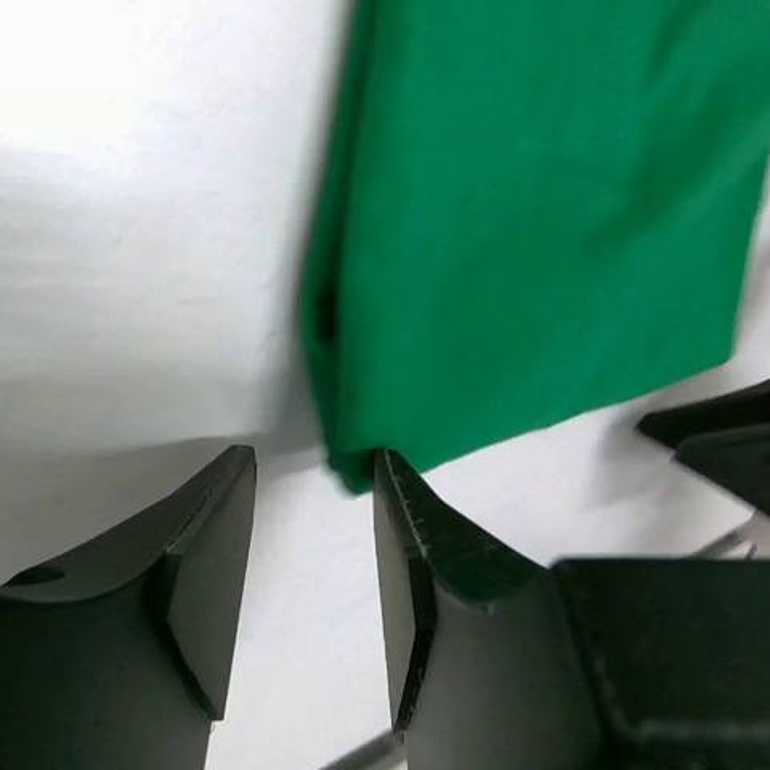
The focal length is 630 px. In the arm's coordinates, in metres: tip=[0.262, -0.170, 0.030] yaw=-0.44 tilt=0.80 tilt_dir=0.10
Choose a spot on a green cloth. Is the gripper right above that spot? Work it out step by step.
Green cloth: pixel (541, 196)
Where the gripper would land: (267, 430)
Gap right in the image ≈ 0.094 m
Gap up in the image ≈ 0.047 m
Image right, in the arm's axes = (cos(yaw), sin(yaw)) = (cos(-0.44), sin(-0.44)) = (0.905, -0.426)
Image up, in the arm's axes = (-sin(yaw), cos(yaw)) = (0.426, 0.905)
Move = gap right * image right + gap up * image up = 0.094 * (0.905, -0.426) + 0.047 * (0.426, 0.905) = (0.105, 0.002) m
Goal = tip + move = (0.262, -0.170) + (0.105, 0.002) = (0.367, -0.168) m
Length of the move = sqrt(0.105^2 + 0.002^2) = 0.105 m
Lined up (within 0.02 m)? 0.105 >= 0.02, so no
